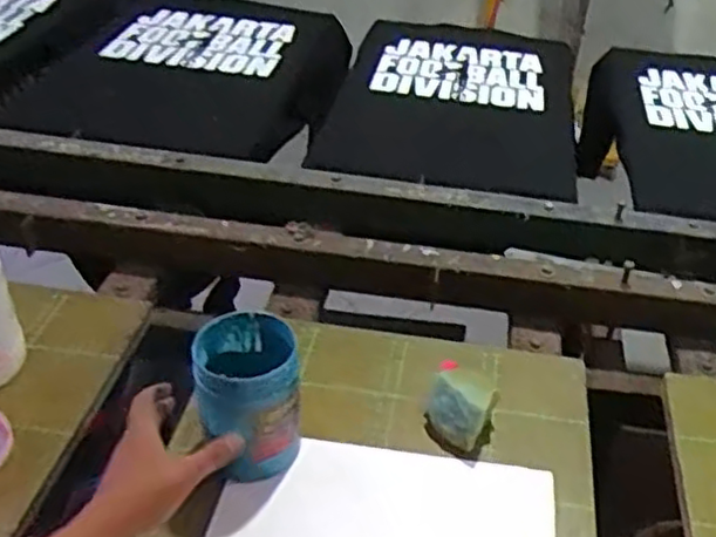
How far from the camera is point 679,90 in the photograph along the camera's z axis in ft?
4.607

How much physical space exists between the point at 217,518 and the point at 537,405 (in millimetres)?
334

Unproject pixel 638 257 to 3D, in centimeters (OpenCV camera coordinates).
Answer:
(37.1, -1.5, 100.7)

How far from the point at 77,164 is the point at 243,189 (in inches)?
8.62

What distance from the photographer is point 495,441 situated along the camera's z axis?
0.776 metres

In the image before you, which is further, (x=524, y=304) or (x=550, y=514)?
(x=524, y=304)

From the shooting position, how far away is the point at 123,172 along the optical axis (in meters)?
1.081

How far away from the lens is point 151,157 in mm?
1066

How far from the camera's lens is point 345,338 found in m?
0.870

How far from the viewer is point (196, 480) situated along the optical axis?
2.036 feet

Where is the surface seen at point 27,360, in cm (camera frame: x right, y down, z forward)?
(-33.3, 9.3, 84.4)

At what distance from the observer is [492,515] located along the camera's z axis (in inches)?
27.67

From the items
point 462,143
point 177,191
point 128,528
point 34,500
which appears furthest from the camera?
point 462,143

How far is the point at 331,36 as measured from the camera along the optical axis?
1.356 metres

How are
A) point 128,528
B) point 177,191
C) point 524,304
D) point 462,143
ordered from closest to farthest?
point 128,528, point 524,304, point 177,191, point 462,143

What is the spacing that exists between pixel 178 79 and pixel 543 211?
0.706 m

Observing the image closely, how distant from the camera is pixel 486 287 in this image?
0.931 m

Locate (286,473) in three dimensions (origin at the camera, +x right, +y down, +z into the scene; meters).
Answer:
(-0.062, 0.185, 0.731)

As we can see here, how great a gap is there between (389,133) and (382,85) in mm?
84

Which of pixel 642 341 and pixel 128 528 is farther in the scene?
pixel 642 341

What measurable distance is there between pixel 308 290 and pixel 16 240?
0.349 metres

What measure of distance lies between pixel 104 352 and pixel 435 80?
806 millimetres

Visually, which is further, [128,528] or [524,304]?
[524,304]
